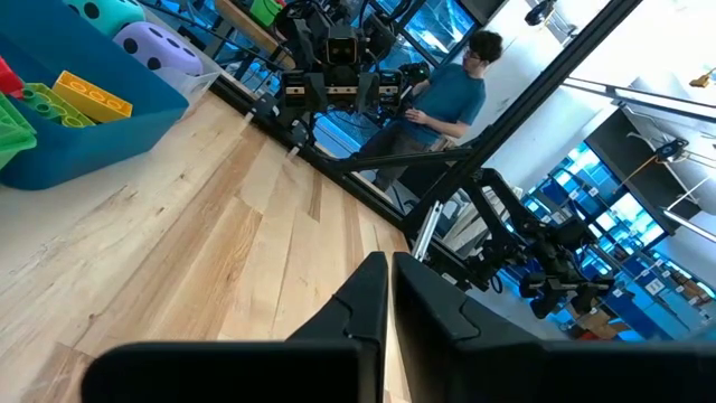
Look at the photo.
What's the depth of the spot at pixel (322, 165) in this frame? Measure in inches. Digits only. 29.7
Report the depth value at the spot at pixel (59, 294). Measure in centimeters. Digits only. 22.3
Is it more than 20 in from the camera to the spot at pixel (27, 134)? nope
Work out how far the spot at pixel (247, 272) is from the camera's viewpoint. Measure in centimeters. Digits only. 36.1
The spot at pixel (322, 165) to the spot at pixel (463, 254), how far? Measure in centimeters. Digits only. 54.4
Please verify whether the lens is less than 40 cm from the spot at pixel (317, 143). nope
